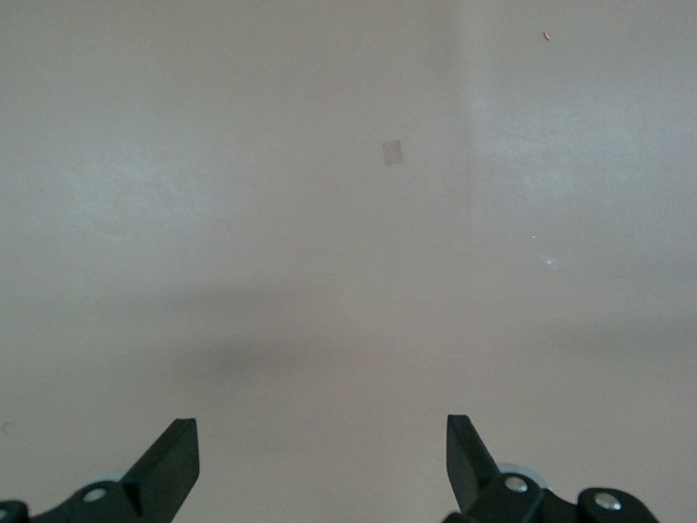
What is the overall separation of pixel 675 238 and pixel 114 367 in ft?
2.54

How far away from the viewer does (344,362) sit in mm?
577

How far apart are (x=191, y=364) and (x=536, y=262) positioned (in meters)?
0.49

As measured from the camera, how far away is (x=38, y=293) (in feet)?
1.93

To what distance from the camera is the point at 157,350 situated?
590 millimetres

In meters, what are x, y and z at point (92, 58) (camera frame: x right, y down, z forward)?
(-0.339, -0.271, 0.545)

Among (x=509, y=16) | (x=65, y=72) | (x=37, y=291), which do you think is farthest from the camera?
(x=37, y=291)

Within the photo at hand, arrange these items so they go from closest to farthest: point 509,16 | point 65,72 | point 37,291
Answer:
1. point 509,16
2. point 65,72
3. point 37,291

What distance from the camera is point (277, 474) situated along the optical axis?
1.979 ft

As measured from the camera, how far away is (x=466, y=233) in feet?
1.79

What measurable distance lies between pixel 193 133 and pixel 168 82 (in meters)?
0.07

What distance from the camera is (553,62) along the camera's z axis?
0.51 metres

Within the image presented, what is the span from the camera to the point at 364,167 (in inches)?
21.39

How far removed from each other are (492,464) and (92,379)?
0.65 metres

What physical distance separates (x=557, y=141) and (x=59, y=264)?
2.245 ft

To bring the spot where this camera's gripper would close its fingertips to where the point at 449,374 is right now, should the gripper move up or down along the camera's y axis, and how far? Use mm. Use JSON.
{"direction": "down", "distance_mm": 84}

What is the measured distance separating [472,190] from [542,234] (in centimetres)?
10.8

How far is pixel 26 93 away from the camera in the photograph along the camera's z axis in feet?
1.82

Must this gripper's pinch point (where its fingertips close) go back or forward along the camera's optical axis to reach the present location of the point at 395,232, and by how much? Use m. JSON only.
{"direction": "forward", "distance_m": 0.387}

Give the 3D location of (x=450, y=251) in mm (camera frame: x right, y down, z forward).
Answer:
(128, -20, 550)

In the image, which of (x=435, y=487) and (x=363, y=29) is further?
(x=435, y=487)

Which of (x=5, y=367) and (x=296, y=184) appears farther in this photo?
(x=5, y=367)

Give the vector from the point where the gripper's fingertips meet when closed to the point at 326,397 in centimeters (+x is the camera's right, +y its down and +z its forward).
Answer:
(-2.5, 11.9, 42.1)

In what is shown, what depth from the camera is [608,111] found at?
517 mm

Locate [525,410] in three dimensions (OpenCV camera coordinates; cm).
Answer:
(23.6, 19.6, 57.1)

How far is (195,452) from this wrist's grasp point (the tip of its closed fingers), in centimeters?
4.9

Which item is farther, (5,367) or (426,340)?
(5,367)
